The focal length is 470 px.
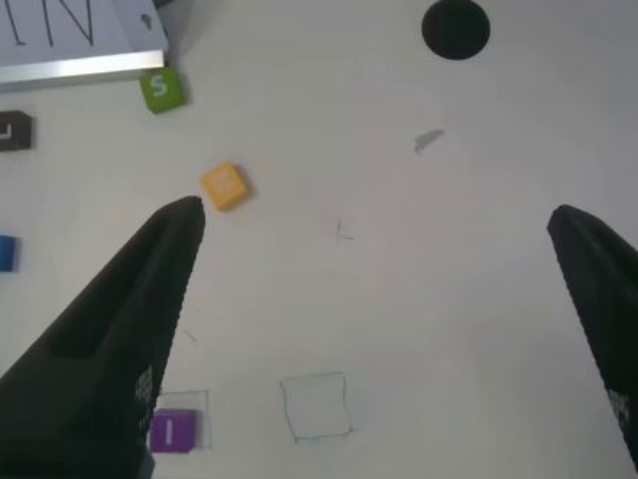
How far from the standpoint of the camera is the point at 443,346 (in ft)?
1.20

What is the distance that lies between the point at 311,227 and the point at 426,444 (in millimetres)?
191

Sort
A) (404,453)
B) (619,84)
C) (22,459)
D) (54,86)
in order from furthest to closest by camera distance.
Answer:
(54,86)
(619,84)
(404,453)
(22,459)

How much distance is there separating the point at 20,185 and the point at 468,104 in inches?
15.22

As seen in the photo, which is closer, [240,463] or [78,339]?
[78,339]

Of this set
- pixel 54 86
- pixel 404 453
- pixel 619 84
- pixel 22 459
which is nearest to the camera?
pixel 22 459

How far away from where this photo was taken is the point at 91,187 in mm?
405

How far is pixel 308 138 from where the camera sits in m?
0.40

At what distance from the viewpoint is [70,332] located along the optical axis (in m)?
0.09

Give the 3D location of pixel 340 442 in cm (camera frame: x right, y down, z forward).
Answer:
(1.7, 15.6, 36.3)

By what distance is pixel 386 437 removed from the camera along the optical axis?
360mm

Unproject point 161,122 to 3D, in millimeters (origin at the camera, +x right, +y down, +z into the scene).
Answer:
(-135, -100, 407)

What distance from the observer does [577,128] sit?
1.245 ft

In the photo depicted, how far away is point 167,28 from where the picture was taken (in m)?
0.42

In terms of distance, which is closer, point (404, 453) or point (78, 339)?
point (78, 339)

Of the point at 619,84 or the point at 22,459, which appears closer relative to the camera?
the point at 22,459

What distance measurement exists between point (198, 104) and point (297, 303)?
0.19 m

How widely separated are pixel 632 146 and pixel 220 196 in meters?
0.34

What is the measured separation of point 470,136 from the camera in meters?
0.39

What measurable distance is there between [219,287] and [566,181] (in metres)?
0.30

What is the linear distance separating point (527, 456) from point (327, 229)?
0.765 feet

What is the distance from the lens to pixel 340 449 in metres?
0.36

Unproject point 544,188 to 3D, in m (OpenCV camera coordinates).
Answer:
(0.185, -0.041, 0.375)
